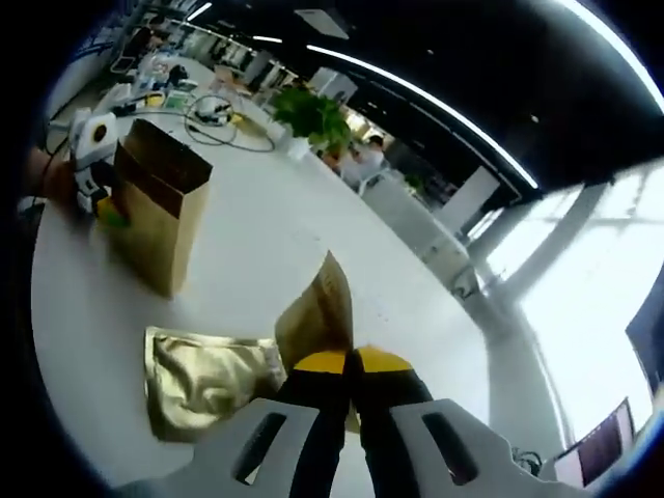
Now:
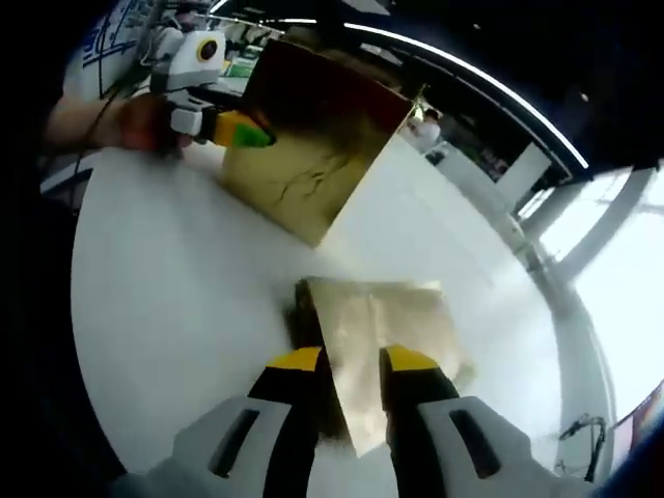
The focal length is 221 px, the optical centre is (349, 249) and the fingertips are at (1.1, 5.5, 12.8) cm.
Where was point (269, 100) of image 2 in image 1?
[125, 190]
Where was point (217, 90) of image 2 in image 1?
[111, 164]
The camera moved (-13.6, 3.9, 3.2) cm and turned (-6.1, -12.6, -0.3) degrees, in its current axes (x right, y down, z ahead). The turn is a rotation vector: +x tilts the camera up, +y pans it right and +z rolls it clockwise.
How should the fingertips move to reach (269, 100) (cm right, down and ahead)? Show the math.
In image 1: (125, 190)
Lens distortion: too large to triangulate
Depth by eye ≈ 13.4 cm
Right of the camera ≈ -6.2 cm
Down from the camera ≈ -11.6 cm
Offset = (right, down, depth) - fingertips = (-6.2, -11.6, 13.4) - (1.1, 5.5, 12.8) = (-7.3, -17.1, 0.6) cm
Would the fingertips close on that exact spot? no
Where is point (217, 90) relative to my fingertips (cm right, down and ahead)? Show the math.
In image 1: (111, 164)
Lens distortion: too large to triangulate
Depth by eye ≈ 15.4 cm
Right of the camera ≈ -13.8 cm
Down from the camera ≈ -16.6 cm
Offset = (right, down, depth) - fingertips = (-13.8, -16.6, 15.4) - (1.1, 5.5, 12.8) = (-14.9, -22.1, 2.6) cm
Would the fingertips close on that exact spot? no
